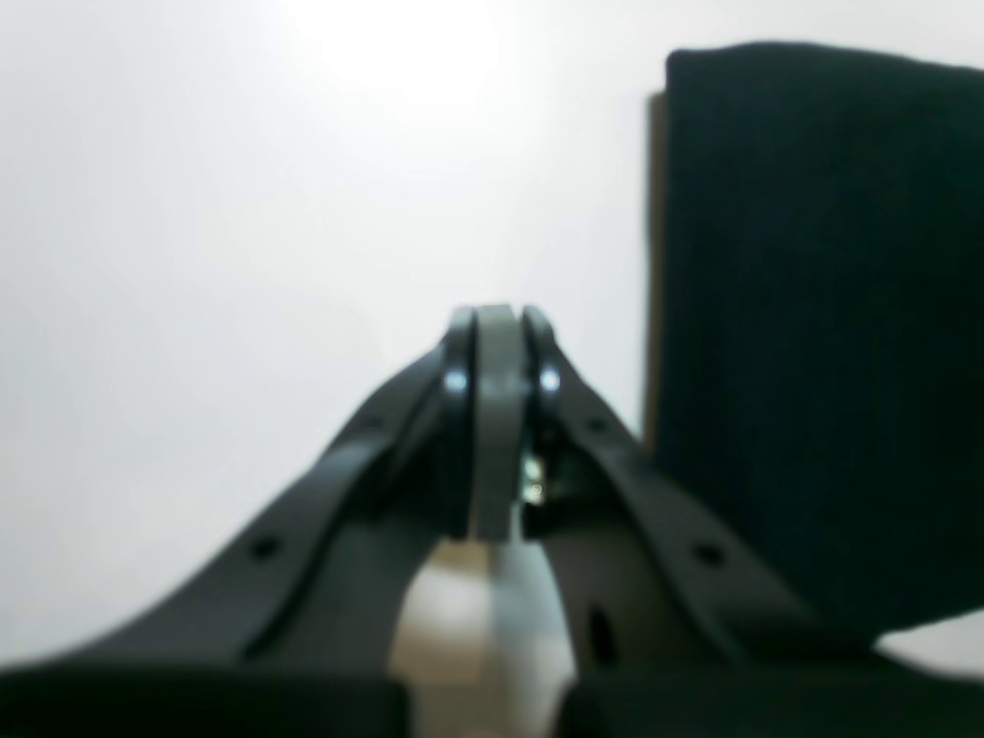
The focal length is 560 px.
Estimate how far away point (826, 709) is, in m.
0.039
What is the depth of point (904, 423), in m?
0.156
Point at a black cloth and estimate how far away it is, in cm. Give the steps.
Pixel: (892, 426)
Edges: (893, 55), (893, 628)
Size in the image = 628 - 55 = 573 px
True size: about 16.2 cm
Depth = focal length * true size / size in the image = 560 * 16.2 / 573 = 15.8 cm
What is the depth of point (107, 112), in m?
0.114
